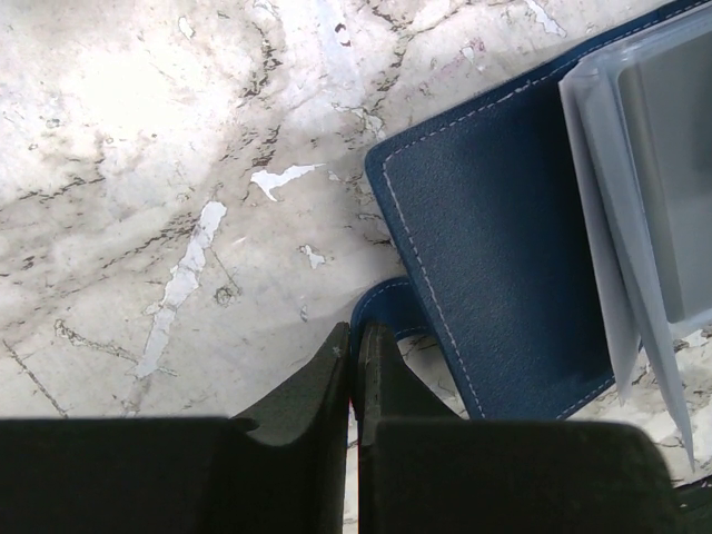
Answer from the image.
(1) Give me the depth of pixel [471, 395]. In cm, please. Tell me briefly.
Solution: In camera coordinates, pixel [471, 395] has a depth of 15.9 centimetres.
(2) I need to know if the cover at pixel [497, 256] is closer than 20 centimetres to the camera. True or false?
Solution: True
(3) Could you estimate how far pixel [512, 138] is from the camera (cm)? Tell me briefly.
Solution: Pixel [512, 138] has a depth from the camera of 14.0 centimetres.
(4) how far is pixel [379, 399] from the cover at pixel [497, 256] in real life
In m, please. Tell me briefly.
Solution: The distance separating the cover at pixel [497, 256] and pixel [379, 399] is roughly 0.079 metres.
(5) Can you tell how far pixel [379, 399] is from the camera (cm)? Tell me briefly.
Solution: Along the camera's viewing axis, pixel [379, 399] is 8.5 centimetres out.
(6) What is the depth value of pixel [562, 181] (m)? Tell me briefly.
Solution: From the viewpoint of this photo, pixel [562, 181] is 0.146 metres away.
